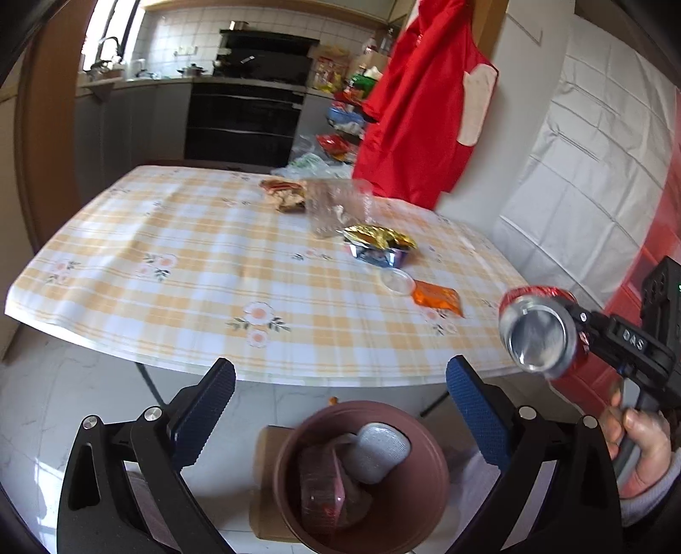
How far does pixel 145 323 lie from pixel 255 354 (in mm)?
142

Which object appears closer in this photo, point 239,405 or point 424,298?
point 424,298

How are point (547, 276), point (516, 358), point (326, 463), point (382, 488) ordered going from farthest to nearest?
point (547, 276) > point (382, 488) > point (326, 463) > point (516, 358)

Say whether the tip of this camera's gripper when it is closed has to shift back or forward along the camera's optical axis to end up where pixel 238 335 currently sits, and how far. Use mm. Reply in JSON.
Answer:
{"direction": "forward", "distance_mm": 152}

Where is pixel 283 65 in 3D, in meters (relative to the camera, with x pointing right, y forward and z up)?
(-0.488, 1.677, 1.908)

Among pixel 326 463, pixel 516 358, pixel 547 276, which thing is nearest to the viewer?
pixel 516 358

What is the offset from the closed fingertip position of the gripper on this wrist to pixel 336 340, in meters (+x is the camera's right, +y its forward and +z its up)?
(-0.003, 0.187, -0.036)

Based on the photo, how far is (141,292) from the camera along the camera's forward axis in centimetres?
27.2

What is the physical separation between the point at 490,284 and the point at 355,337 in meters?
0.430

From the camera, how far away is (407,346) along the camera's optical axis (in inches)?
13.50

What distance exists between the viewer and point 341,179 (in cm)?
51.0

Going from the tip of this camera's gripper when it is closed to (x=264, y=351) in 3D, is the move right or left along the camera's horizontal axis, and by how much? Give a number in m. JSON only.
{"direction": "left", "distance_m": 0.082}

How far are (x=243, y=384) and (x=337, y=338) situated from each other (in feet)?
1.775

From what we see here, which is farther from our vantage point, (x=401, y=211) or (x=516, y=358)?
(x=401, y=211)

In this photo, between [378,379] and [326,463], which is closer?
[378,379]

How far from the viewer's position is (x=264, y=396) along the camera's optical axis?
2.314 ft

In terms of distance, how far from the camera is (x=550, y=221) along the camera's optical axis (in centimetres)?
70.3

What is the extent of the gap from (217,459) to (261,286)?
52.8cm

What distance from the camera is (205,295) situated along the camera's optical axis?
1.008ft

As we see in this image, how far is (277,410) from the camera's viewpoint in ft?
2.253

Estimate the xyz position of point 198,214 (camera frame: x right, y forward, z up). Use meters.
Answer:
(-0.272, 0.442, 0.133)

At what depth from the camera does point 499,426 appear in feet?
0.200

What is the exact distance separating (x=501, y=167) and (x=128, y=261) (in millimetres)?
1066

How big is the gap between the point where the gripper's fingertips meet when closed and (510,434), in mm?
91

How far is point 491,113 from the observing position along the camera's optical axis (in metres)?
0.600

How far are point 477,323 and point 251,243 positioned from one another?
1.387 feet

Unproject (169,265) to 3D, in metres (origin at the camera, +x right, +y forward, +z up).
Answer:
(-0.247, 0.324, 0.026)
